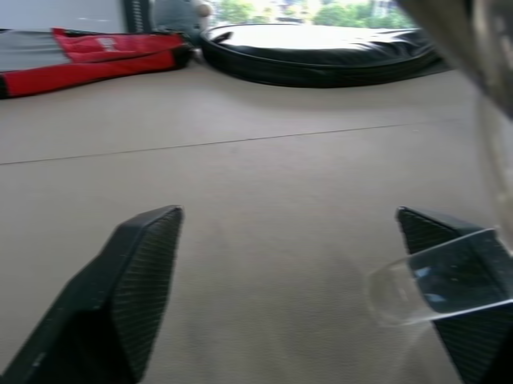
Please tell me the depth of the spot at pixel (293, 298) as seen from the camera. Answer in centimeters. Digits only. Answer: 10.4
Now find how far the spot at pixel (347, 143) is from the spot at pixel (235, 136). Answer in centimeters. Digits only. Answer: 6.9
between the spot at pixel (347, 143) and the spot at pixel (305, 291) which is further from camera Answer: spot at pixel (347, 143)
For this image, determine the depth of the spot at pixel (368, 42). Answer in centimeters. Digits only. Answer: 34.4
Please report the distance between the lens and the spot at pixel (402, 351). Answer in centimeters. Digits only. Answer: 8.8
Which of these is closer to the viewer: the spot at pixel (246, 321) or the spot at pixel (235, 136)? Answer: spot at pixel (246, 321)
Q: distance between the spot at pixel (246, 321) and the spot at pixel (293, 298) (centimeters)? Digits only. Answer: 1.8
